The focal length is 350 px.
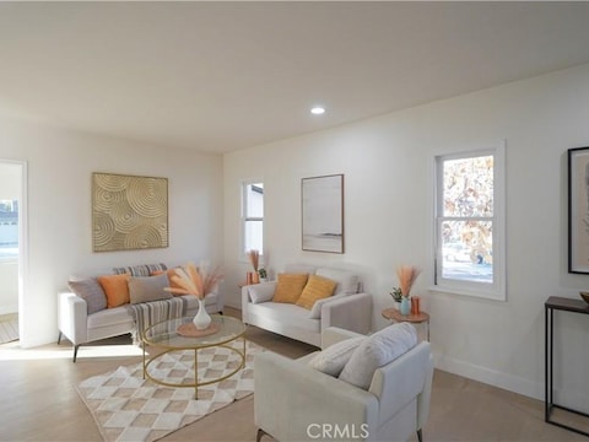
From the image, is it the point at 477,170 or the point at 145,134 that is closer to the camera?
the point at 477,170

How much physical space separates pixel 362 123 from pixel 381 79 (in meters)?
1.17

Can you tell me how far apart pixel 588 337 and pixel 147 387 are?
3.51 meters

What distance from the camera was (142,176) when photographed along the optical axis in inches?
193

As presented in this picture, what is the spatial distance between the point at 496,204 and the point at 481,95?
0.99m

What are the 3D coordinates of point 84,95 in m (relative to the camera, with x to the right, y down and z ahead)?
(-1.92, -1.14, 3.06)

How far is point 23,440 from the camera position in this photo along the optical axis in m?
2.23

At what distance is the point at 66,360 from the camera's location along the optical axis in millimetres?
3534

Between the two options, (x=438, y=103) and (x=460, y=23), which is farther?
(x=438, y=103)

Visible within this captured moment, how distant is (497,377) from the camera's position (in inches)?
124

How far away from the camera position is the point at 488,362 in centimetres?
320

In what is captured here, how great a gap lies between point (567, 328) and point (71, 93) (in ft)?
15.0

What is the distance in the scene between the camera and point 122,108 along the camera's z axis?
346cm

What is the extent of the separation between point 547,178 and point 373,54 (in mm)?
1745

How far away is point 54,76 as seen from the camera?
105 inches

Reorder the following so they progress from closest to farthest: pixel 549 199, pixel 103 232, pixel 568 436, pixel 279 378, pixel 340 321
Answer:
pixel 279 378 → pixel 568 436 → pixel 549 199 → pixel 340 321 → pixel 103 232

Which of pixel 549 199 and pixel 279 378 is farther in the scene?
pixel 549 199

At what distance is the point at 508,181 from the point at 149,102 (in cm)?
334

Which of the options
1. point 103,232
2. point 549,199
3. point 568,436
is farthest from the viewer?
point 103,232

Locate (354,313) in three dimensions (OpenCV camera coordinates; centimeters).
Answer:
(60, 95, 365)

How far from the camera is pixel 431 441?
234cm

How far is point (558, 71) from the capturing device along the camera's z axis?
9.37 feet

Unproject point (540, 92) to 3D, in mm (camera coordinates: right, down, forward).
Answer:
(1974, -1034, 2948)
